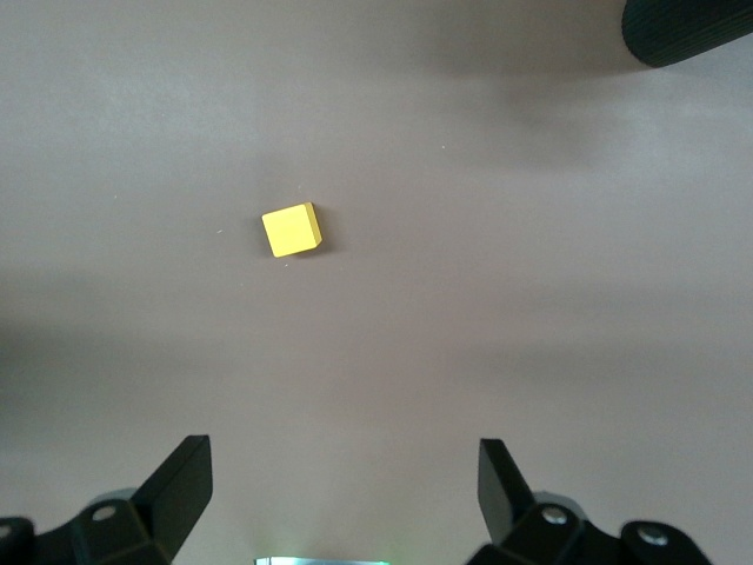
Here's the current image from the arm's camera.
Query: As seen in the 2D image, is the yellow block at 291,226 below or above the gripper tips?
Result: above
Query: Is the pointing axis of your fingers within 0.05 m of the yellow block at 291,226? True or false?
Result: false
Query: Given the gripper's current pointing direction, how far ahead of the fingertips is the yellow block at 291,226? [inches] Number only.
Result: 13.8
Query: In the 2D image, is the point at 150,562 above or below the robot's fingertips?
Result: below
